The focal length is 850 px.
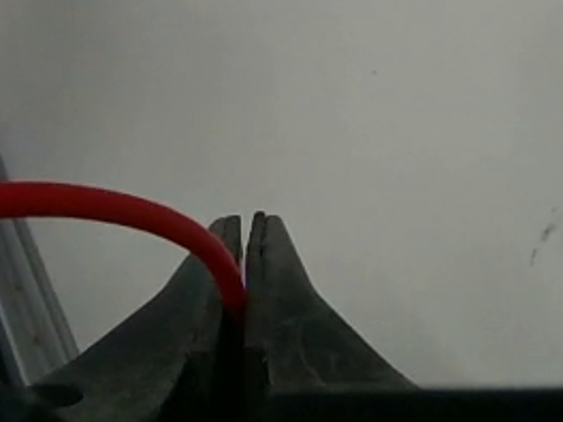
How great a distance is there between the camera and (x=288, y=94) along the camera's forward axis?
0.331 meters

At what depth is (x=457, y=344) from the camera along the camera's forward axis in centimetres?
26.0

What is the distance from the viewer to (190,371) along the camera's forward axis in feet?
0.269

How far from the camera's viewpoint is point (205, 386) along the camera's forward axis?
80 millimetres

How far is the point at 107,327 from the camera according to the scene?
37.6 cm

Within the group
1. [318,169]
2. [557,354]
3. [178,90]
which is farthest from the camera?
[178,90]

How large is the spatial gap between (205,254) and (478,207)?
164 millimetres

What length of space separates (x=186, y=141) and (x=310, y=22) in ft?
0.255

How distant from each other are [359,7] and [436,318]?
0.401 feet

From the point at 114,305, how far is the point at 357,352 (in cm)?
29.9

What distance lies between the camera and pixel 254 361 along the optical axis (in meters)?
0.085

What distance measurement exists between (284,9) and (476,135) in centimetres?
11.2

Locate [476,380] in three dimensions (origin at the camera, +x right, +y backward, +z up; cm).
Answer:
(5.7, -25.3, -4.9)

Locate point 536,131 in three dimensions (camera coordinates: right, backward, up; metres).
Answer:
(0.078, -0.256, 0.024)

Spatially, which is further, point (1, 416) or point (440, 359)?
point (440, 359)

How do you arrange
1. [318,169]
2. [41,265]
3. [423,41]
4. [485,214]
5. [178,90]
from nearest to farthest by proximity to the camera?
[485,214] < [423,41] < [318,169] < [178,90] < [41,265]

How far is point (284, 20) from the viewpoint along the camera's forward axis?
341 mm

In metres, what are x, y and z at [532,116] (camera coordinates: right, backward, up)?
(0.077, -0.258, 0.029)

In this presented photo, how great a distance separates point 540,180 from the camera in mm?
252

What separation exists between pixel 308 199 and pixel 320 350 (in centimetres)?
22.5

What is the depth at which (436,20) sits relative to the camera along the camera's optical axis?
29.0 cm

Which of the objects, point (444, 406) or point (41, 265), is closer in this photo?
point (444, 406)
